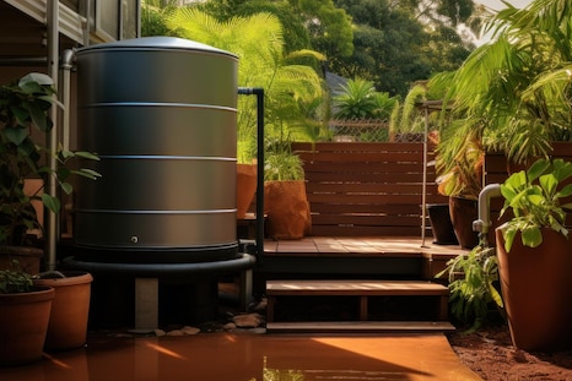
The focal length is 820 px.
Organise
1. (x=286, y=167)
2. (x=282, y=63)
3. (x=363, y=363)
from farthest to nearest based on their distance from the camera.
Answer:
(x=282, y=63), (x=286, y=167), (x=363, y=363)

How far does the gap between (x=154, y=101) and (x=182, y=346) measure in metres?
1.53

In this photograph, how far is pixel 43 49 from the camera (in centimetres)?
709

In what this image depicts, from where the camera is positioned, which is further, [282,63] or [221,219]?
[282,63]

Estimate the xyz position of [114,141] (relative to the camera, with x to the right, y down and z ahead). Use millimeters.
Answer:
(-1079, -310, 5208)

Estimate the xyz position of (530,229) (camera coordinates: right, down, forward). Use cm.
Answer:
(131, 21, 439)

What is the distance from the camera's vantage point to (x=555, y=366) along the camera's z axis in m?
4.31

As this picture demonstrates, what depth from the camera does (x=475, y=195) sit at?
19.3 feet

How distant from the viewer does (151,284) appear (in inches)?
203

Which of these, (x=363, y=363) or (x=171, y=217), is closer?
(x=363, y=363)

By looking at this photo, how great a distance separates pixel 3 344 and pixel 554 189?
304cm

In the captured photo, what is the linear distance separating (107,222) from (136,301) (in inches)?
21.4

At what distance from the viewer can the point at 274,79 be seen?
8.65m

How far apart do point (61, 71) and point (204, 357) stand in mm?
2756

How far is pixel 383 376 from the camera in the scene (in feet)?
13.2

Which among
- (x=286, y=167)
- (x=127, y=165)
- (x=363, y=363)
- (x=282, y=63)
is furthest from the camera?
(x=282, y=63)

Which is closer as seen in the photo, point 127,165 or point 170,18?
point 127,165

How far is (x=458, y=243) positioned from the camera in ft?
21.8

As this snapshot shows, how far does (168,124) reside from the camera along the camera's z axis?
205 inches

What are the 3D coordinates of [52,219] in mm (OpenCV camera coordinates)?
(-1453, 183, 5151)

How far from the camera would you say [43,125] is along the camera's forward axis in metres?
4.42

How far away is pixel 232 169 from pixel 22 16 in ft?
5.76

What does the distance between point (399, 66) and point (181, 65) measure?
2721 centimetres
